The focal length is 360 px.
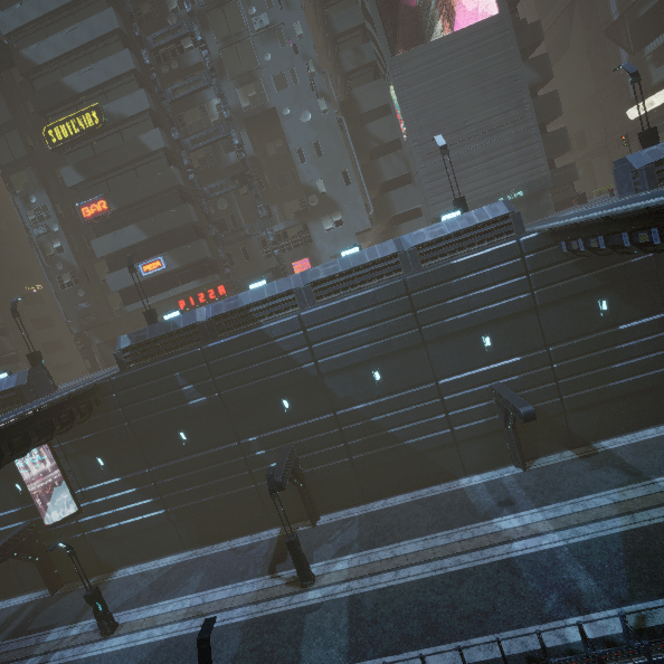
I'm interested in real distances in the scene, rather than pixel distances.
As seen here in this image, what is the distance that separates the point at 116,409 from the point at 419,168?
27.4 meters

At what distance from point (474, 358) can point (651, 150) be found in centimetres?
1346

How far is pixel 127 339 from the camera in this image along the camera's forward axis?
2120cm

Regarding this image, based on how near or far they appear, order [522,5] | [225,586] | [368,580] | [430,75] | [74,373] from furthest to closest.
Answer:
[522,5] > [74,373] > [430,75] > [225,586] > [368,580]

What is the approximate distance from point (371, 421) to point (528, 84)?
3054 centimetres

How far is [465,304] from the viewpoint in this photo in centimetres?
1901

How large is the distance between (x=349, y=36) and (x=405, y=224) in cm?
1640

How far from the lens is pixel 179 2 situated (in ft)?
94.1

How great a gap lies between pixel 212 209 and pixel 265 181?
5353 millimetres

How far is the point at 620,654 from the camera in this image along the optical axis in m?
10.5

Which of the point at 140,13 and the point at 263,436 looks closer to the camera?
the point at 263,436

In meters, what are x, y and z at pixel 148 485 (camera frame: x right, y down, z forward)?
(-11.35, 9.45, 21.88)

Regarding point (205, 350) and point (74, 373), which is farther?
point (74, 373)

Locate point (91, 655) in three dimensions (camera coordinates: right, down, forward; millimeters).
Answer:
(-11597, 15539, 17128)

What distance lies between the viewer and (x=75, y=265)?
31.1 metres

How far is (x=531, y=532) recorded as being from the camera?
1584 cm

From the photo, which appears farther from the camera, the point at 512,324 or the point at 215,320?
the point at 215,320

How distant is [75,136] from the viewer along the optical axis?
2763 centimetres

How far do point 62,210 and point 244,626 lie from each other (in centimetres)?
3501

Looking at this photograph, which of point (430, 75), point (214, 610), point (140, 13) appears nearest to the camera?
point (214, 610)

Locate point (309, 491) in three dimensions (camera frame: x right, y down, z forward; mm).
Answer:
(-1371, 9310, 21035)

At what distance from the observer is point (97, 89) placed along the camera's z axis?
27457mm

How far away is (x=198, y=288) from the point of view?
3134 cm
